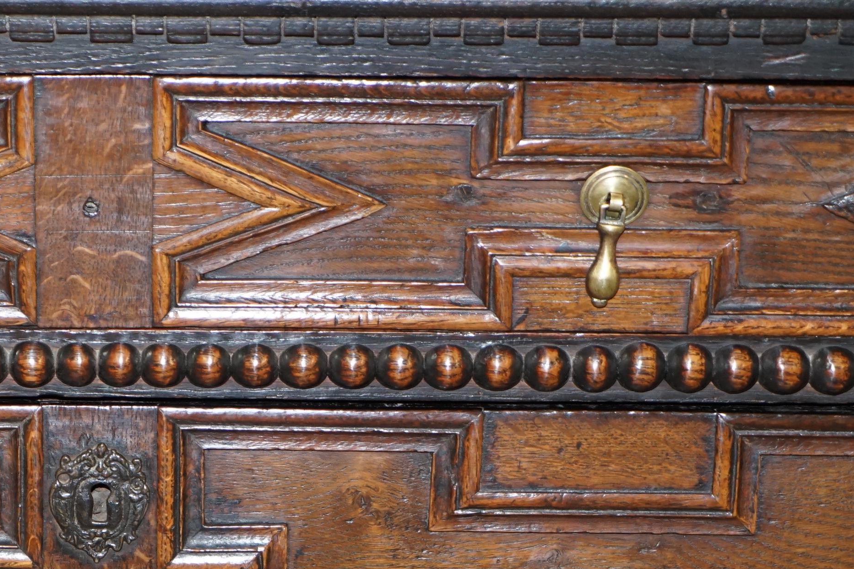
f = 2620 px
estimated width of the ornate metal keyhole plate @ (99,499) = 0.05 m.
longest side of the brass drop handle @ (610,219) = 0.07 m.
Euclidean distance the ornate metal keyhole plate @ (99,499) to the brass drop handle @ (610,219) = 0.29 m.
